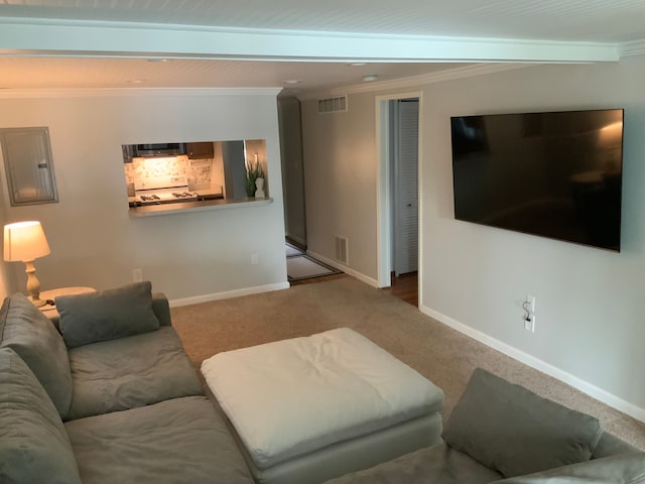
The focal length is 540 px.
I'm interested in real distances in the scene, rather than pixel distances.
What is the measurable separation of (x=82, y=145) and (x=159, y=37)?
10.5 ft

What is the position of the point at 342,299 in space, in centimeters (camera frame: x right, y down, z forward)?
(20, 59, 548)

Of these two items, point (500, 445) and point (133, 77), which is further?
point (133, 77)

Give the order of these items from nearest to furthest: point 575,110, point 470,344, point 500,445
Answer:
1. point 500,445
2. point 575,110
3. point 470,344

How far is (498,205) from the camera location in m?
3.87

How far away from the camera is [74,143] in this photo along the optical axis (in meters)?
4.76

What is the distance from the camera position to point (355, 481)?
197cm

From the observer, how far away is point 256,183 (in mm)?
5684

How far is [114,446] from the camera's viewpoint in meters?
2.24

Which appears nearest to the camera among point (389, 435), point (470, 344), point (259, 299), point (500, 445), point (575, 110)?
point (500, 445)

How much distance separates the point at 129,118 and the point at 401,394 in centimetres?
367

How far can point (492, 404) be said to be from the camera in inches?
81.7

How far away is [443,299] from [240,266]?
2162 millimetres

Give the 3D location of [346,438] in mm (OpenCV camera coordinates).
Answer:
(108, 895, 2449)

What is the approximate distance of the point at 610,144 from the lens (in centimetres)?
300

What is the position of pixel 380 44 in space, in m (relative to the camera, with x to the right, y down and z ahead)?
(0.26, -0.88, 2.39)

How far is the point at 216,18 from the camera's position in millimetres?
1955

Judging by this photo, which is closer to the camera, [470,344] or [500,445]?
[500,445]

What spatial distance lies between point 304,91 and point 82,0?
4.95 meters

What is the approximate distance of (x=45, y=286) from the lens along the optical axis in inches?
191

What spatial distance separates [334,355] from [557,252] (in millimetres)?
1682

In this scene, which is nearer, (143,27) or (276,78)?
(143,27)

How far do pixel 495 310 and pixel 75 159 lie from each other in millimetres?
3819
